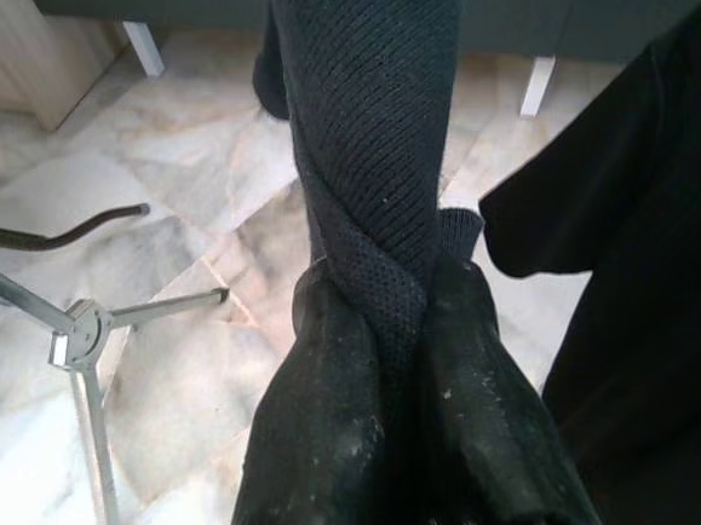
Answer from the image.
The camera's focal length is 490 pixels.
range to the surface at (183, 116): 1167 millimeters.
depth to the surface at (343, 315): 68 millimeters.
the surface at (365, 18)-the surface at (174, 119) closer to camera: The surface at (365, 18).
closer one (the surface at (310, 105), the surface at (162, 491)): The surface at (310, 105).
the surface at (303, 42) depth from viewpoint: 70 millimeters.
range the surface at (365, 18) to the surface at (303, 42): 10 millimeters.
distance the surface at (162, 491) to the surface at (183, 116): 844 millimeters.
estimated 3D distance, the surface at (343, 315) to the surface at (174, 119): 1228 millimeters.
